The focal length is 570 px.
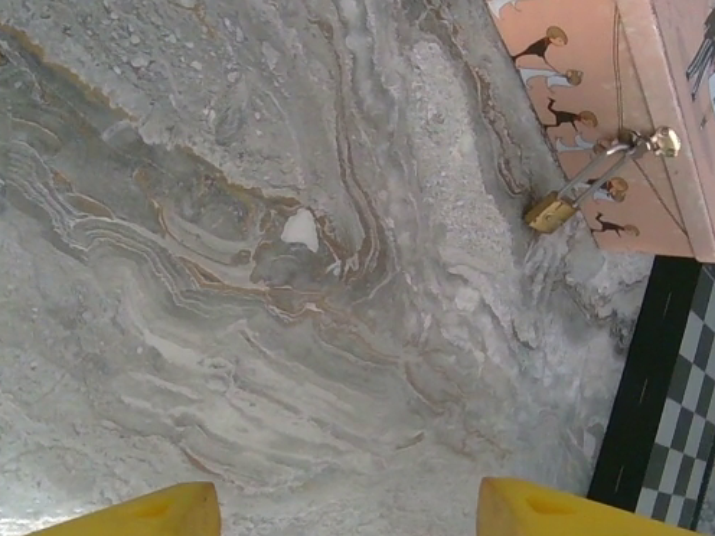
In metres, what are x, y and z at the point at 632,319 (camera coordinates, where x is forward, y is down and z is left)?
(0.514, 0.047, -0.247)

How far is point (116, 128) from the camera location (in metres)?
0.202

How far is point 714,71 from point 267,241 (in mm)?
289

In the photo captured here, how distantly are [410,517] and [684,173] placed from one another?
26.5 centimetres

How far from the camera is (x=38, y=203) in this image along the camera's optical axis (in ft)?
0.613

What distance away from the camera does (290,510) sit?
27.3cm

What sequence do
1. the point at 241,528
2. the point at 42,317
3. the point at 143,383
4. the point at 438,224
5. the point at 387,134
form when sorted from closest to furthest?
the point at 42,317, the point at 143,383, the point at 241,528, the point at 387,134, the point at 438,224

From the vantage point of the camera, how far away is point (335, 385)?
284mm

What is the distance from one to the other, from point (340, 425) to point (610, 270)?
0.296 metres

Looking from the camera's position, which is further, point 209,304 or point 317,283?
point 317,283

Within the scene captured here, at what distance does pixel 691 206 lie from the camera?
365mm

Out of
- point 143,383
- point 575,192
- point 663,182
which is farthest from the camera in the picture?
point 575,192

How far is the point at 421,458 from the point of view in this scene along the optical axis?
337 millimetres

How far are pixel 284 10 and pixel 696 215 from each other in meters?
0.287

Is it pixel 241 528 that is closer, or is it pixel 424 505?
pixel 241 528

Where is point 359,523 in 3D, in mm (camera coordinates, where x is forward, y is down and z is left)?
(307, 142, -1)

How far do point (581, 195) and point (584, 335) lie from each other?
0.133 metres

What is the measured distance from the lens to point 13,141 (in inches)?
7.11

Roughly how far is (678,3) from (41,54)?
0.301 m

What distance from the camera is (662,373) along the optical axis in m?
0.489

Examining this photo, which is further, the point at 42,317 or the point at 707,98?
the point at 707,98

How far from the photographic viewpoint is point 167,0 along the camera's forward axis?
211 mm

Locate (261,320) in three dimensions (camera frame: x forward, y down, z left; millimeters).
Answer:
(251, 24, 43)
